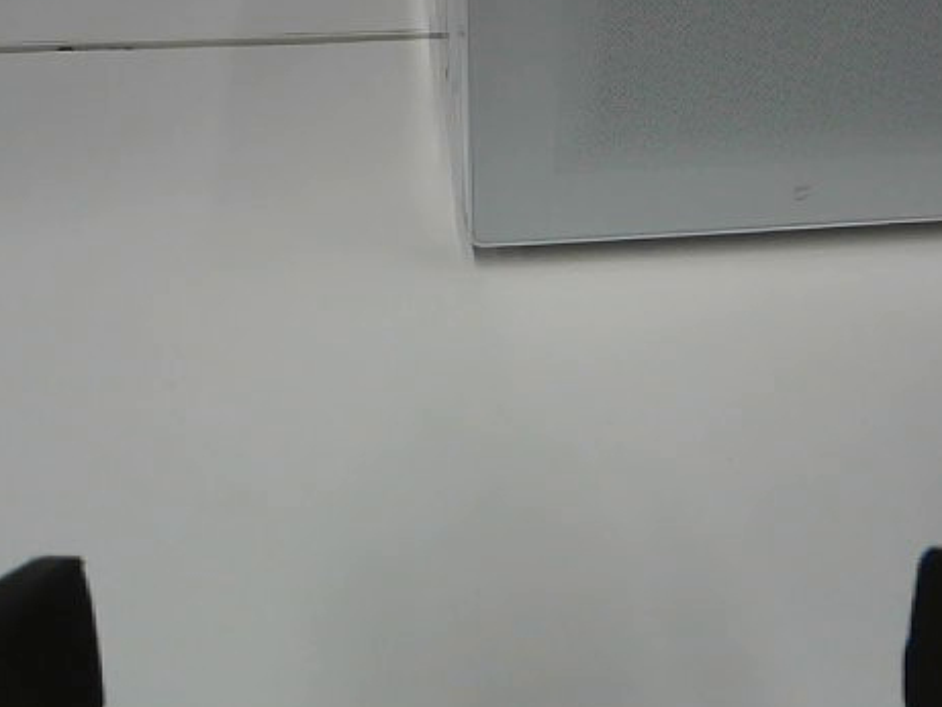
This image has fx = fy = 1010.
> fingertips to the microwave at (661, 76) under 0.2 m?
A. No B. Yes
A
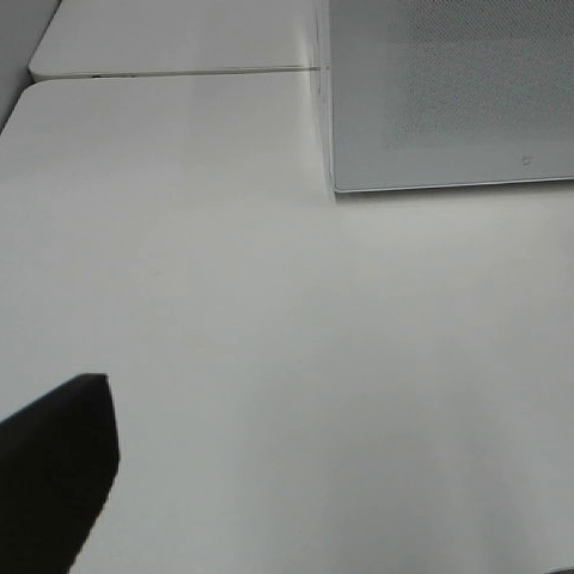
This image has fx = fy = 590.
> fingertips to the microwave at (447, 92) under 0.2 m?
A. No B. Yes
A
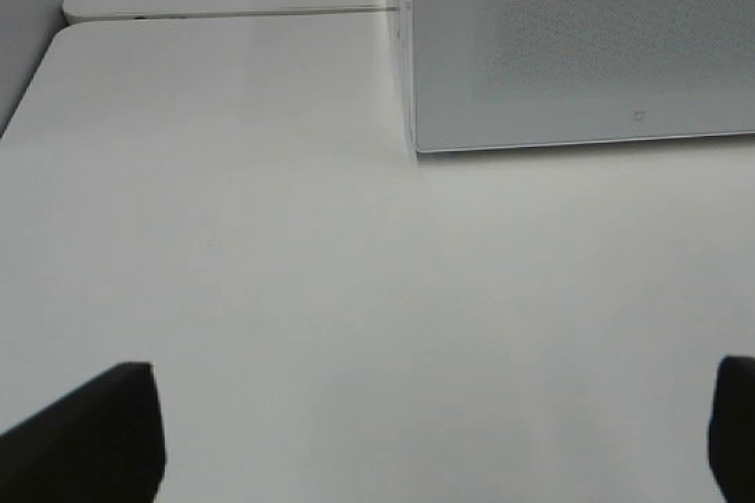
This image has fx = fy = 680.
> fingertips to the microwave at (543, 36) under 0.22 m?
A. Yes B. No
B
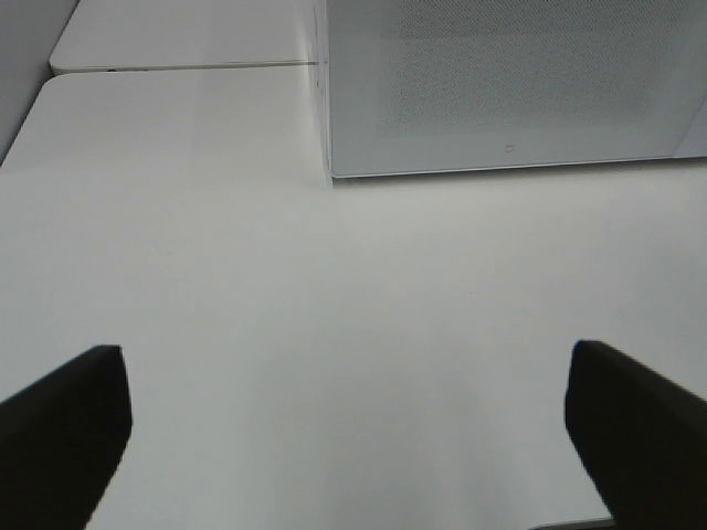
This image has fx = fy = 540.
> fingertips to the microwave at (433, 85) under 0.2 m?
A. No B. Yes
A
